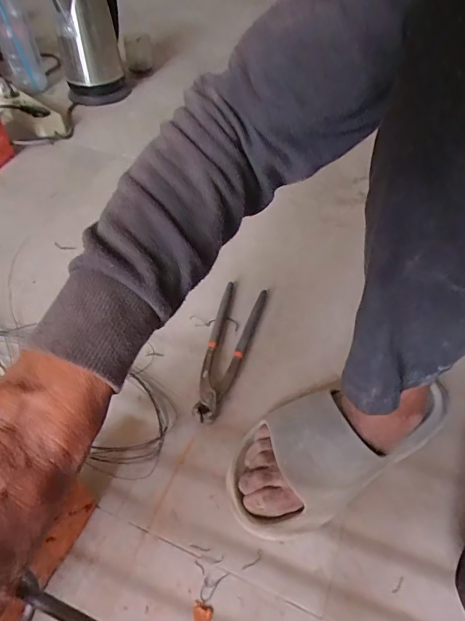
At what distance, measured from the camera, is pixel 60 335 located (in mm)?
219

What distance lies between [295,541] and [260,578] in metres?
0.047

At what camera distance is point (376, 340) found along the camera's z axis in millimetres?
267

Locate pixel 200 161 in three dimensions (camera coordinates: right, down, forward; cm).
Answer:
(-1.9, -8.9, 24.8)

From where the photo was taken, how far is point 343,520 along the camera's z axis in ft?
1.398

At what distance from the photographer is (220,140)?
0.254 meters

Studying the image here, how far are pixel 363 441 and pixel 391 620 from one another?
0.154 m

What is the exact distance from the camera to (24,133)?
861 mm

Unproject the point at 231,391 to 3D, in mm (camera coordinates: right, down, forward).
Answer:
(-1, 102, 522)

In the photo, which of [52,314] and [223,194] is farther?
[223,194]

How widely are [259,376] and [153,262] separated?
0.333 metres

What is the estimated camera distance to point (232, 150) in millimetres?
257

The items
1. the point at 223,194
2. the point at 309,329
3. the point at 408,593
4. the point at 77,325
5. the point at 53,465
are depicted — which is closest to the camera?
the point at 53,465

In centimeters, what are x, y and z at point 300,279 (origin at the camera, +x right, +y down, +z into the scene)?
(10.4, -4.7, 64.1)

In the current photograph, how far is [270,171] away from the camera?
10.99 inches

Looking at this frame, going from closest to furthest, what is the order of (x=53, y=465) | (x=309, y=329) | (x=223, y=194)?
(x=53, y=465)
(x=223, y=194)
(x=309, y=329)

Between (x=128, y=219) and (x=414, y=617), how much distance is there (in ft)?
1.371

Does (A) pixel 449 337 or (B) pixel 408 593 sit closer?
(A) pixel 449 337

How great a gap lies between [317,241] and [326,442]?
384 millimetres

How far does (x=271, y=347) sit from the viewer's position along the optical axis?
57.0 cm

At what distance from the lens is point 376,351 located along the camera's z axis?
27.3 cm

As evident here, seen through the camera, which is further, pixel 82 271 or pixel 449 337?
pixel 449 337

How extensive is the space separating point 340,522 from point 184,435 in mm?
188
